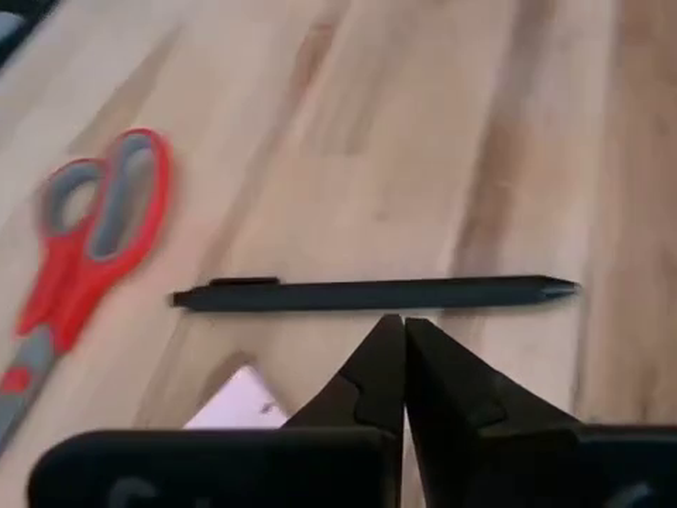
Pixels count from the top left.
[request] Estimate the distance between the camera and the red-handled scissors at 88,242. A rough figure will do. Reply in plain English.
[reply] About 8 inches.
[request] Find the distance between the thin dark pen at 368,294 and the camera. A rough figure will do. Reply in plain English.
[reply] 6 inches or so.
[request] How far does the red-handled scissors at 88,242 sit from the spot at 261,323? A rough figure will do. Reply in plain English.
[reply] I get 3 inches.
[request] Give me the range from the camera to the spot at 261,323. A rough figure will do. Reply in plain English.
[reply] Somewhere near 7 inches.
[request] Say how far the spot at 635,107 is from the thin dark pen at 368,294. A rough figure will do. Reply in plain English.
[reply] Looks like 5 inches.
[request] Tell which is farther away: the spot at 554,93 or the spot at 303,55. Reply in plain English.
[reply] That would be the spot at 303,55.
